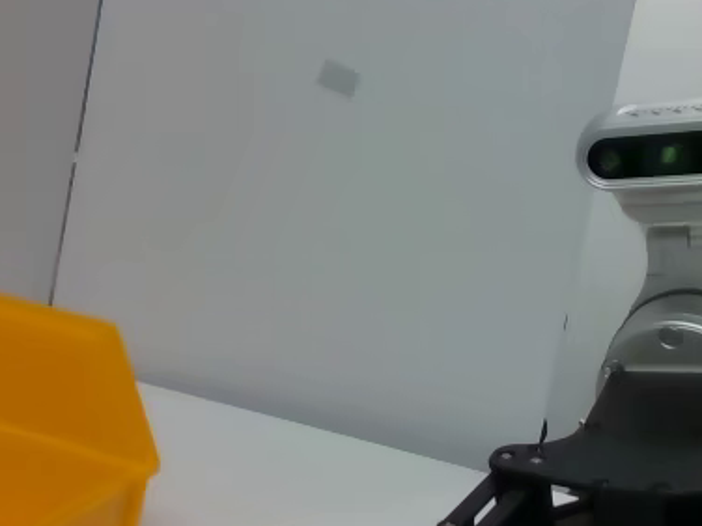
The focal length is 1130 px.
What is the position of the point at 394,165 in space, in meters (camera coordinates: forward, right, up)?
(0.877, 0.034, 0.076)

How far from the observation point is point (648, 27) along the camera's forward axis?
2463 mm

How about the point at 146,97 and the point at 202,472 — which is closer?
the point at 202,472

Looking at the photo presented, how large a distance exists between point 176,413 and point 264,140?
223 mm

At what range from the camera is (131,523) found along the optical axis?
52.9 cm

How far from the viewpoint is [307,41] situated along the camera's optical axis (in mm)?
880

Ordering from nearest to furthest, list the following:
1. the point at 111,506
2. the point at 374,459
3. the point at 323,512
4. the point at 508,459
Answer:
the point at 508,459, the point at 111,506, the point at 323,512, the point at 374,459

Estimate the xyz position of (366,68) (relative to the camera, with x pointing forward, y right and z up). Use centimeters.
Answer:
(87.4, 1.2, 15.1)

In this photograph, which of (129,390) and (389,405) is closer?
(129,390)

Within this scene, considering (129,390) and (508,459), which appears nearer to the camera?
(508,459)

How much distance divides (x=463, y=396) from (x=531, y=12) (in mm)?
296

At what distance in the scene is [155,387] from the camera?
36.39 inches

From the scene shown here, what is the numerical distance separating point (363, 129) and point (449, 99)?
7.0 cm

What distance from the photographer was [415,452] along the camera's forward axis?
89.4 cm

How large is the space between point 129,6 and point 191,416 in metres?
0.331

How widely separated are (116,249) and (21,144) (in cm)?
13.2

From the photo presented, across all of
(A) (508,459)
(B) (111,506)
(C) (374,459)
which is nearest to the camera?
(A) (508,459)

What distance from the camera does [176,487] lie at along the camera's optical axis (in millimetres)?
693

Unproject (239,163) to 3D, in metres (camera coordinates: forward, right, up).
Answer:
(0.899, -0.088, 0.080)

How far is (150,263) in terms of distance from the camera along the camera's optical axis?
0.921m

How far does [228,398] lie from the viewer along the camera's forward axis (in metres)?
0.918

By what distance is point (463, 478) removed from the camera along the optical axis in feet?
2.703

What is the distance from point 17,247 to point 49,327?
0.338m
